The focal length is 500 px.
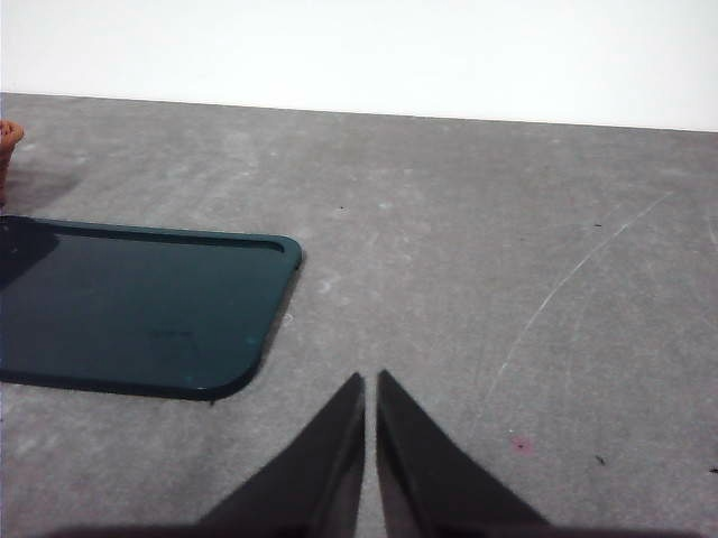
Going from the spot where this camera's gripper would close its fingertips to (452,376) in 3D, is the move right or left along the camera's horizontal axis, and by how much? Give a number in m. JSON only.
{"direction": "right", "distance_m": 0.046}

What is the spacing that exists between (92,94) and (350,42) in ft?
1.244

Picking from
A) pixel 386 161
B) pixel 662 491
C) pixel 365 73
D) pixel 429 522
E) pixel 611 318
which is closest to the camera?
pixel 429 522

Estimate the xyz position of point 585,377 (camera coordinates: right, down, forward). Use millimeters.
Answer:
(122, 62, 285)

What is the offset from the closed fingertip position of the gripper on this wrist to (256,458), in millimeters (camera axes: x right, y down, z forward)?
(-53, 60, 113)

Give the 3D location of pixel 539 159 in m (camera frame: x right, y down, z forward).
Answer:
(0.188, -0.119, 0.558)

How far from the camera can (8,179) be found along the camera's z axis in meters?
0.486

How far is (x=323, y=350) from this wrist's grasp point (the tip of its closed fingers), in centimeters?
17.9

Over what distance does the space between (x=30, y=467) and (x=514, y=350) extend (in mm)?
255

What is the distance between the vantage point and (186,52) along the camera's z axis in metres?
0.672

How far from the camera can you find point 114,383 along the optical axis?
26.8cm

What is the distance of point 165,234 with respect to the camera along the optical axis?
1.307 ft

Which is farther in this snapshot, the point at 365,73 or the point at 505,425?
the point at 365,73

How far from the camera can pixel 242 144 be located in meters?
0.579

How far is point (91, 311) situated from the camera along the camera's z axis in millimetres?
320

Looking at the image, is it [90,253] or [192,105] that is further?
[192,105]

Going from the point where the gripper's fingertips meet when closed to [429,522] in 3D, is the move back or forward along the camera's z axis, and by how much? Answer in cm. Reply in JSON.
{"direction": "back", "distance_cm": 5.6}

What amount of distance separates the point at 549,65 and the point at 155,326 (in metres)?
0.554

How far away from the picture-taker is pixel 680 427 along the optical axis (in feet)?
0.840

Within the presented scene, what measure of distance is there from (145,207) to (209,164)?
0.340 feet

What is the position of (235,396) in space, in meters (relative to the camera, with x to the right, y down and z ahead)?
(-0.070, 0.068, 0.268)

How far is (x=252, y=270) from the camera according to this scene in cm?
36.0

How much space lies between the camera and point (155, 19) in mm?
657

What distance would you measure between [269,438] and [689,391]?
22.6 centimetres

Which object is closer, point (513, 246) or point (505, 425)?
point (505, 425)

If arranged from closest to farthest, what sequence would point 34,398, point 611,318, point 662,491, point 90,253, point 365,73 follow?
point 662,491 < point 34,398 < point 611,318 < point 90,253 < point 365,73

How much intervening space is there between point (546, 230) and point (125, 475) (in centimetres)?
34.9
